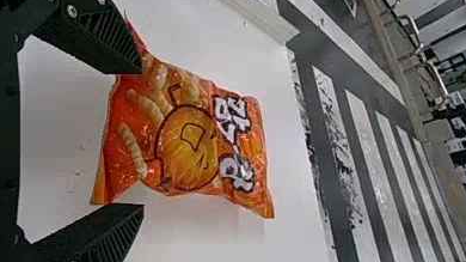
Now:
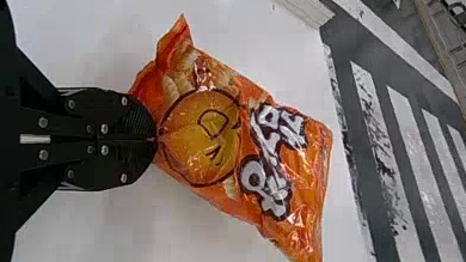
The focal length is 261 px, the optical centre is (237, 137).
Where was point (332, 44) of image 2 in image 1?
[296, 49]
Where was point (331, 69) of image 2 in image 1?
[295, 73]
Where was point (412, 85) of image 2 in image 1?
[367, 89]
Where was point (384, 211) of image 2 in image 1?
[343, 207]
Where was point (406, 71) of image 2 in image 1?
[362, 76]
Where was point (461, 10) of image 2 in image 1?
[407, 22]
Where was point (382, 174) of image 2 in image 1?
[341, 172]
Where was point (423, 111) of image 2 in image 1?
[376, 113]
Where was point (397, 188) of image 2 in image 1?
[354, 185]
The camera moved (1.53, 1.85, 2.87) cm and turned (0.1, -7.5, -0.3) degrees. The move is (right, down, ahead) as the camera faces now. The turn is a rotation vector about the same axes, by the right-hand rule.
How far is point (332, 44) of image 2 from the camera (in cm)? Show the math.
In image 1: (296, 49)
Lens distortion: small
With the camera's turn undone = (296, 49) rotated by (-0.1, 7.5, 0.3) degrees = (334, 46)
Shift in x = 334 - 332 = 2 px, too small to triangulate
Depth by eye ≈ 246.8 cm
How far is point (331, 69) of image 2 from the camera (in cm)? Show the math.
In image 1: (295, 73)
Lens distortion: small
With the camera's turn undone = (295, 73) rotated by (-0.1, 7.5, 0.3) degrees = (332, 71)
Shift in y = 71 - 69 = 2 px, too small to triangulate
Depth by eye ≈ 225.3 cm
